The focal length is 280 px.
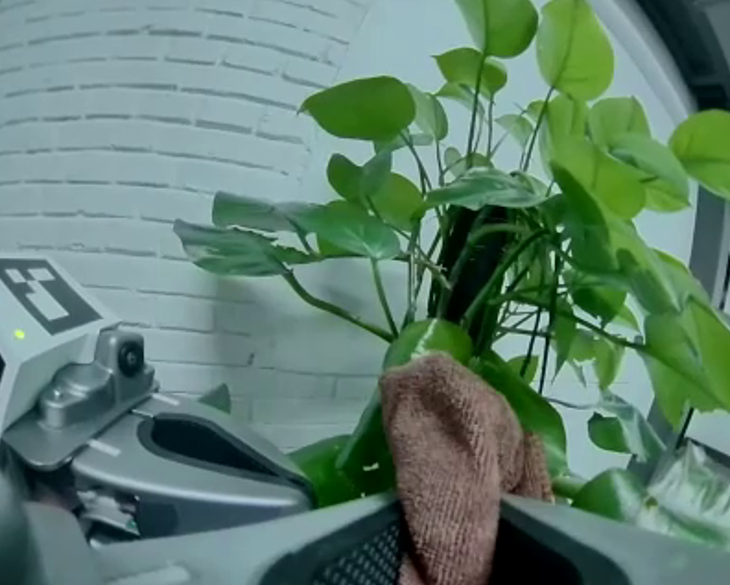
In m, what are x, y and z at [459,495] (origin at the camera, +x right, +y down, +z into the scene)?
(0.024, 0.057, 0.061)

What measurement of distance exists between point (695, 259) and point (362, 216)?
7.198ft

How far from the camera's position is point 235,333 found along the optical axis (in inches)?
22.00

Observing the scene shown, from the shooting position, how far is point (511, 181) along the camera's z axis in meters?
0.17

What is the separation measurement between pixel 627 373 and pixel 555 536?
1592 mm

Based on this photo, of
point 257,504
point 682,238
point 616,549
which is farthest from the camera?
point 682,238

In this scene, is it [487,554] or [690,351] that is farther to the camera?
[690,351]

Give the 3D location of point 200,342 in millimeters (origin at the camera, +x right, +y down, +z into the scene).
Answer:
(-328, 84, 543)

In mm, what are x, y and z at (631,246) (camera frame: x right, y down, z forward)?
(135, -33, 105)

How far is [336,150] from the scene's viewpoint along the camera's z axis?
572 millimetres

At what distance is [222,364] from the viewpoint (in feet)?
1.82

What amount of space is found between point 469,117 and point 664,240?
1322 mm

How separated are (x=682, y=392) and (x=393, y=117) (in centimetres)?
44.8

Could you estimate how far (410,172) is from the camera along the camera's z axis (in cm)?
60.5

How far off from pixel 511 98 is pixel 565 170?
0.76m

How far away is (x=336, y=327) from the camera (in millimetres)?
604

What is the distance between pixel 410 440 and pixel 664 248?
1.78 metres

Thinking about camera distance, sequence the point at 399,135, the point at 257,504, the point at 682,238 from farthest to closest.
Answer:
the point at 682,238, the point at 399,135, the point at 257,504

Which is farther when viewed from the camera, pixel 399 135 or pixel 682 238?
pixel 682 238

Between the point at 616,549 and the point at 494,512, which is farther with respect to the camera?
the point at 494,512

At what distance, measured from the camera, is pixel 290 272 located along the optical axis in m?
0.29

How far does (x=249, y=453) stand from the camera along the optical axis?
13.0 cm

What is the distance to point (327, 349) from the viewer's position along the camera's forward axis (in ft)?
1.98
